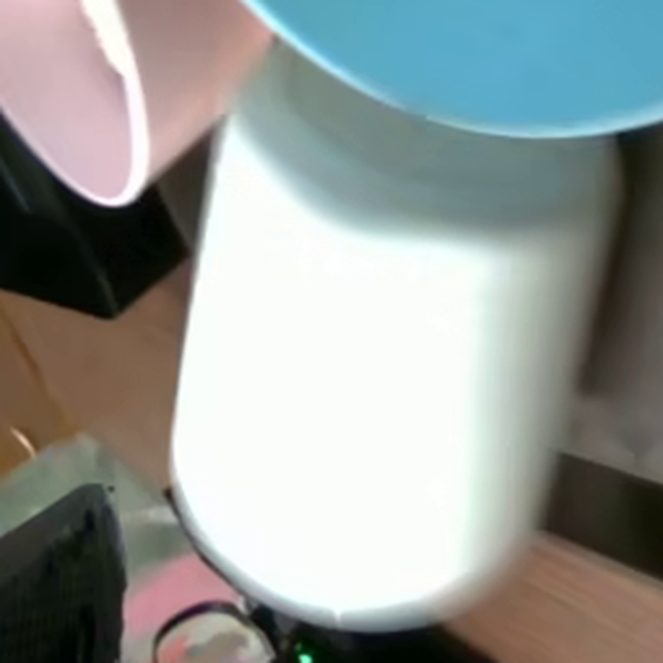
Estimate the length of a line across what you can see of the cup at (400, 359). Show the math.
Real size ≈ 6.6 cm
Endpoints: (192, 307), (568, 401)
Size in pixels = sqrt((568 - 192)^2 + (401 - 307)^2) = 388 px
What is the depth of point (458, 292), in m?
0.123
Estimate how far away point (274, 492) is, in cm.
14.4
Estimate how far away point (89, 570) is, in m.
0.086
